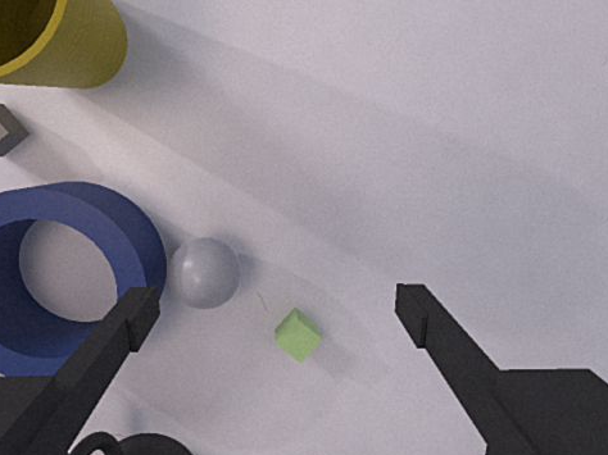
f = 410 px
In the hand cam, gripper up or down to aim squarely at the cup @ (x=1, y=36)?
Answer: up
What horizontal-and-vertical displacement aligns the gripper with the point at (x=336, y=431), in inches? Roughly is fine. Write numbers in words.
Answer: right two inches, down seven inches
Measure the sideways offset of the cup @ (x=1, y=36) from the jaws. Give it in inches. Roughly is fine. Write numbers in words.
Answer: left five inches
Report the depth value at the block @ (x=298, y=335). Give it in inches. Roughly is fine. Write numbers in words.
Answer: ten inches
How much should the hand move in the plane perpendicular to the gripper's axis to point right at the block @ (x=298, y=335), in inches? Roughly is fine. Write numbers in words.
Answer: right one inch, down three inches
